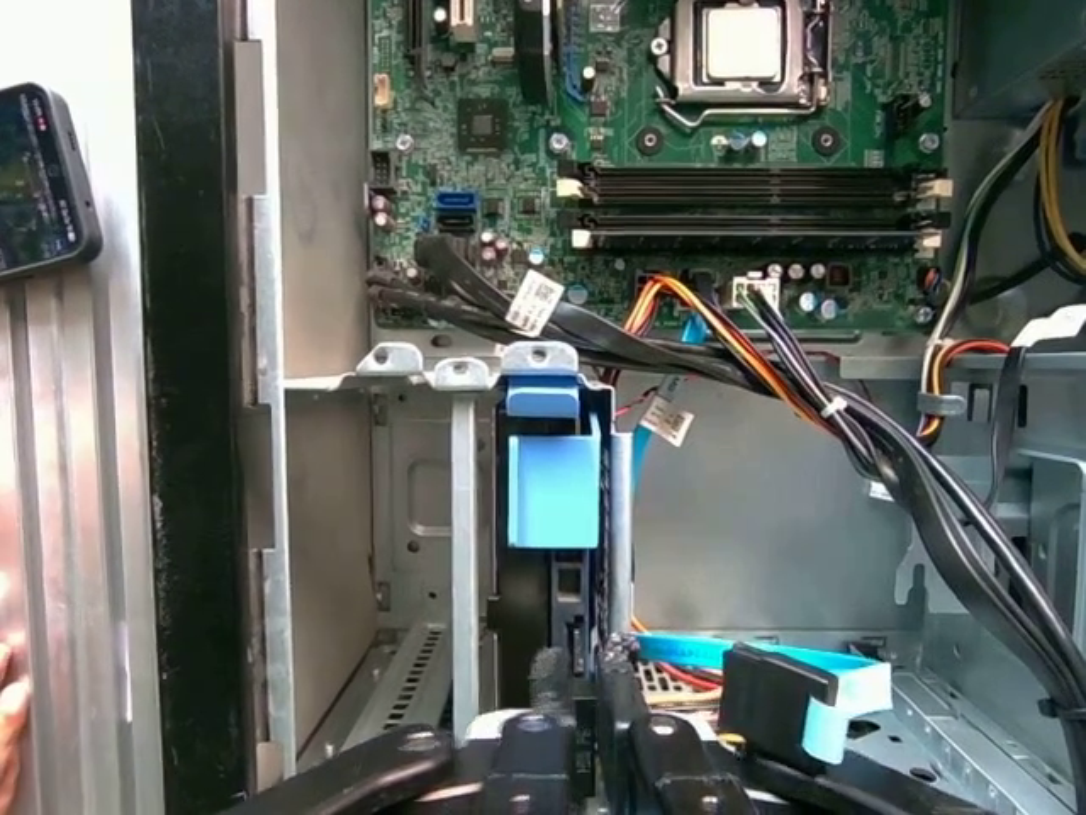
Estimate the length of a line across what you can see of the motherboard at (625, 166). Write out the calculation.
Physical size ≈ 24.1 cm
Edges: (372, 166), (942, 166)
Size in pixels = 942 − 372 = 570 px
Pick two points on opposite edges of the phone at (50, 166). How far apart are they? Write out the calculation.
Physical size ≈ 7.6 cm
Edges: (50, 92), (50, 267)
Size in pixels = 267 − 92 = 175 px
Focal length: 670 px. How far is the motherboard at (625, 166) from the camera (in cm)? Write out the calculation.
Depth = focal length × physical size ÷ size in pixels = 670 × 24.1 ÷ 570 = 28.3 cm
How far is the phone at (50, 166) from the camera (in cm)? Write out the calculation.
Depth = focal length × physical size ÷ size in pixels = 670 × 7.6 ÷ 175 = 29.1 cm
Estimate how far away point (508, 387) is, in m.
0.155
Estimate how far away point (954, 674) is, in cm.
27.9
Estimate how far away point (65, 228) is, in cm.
29.6
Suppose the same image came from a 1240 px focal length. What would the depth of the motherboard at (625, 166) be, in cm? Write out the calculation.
Depth = focal length × physical size ÷ size in pixels = 1240 × 24.1 ÷ 570 = 52.4 cm
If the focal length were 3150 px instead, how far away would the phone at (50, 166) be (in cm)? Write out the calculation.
Depth = focal length × physical size ÷ size in pixels = 3150 × 7.6 ÷ 175 = 136.8 cm
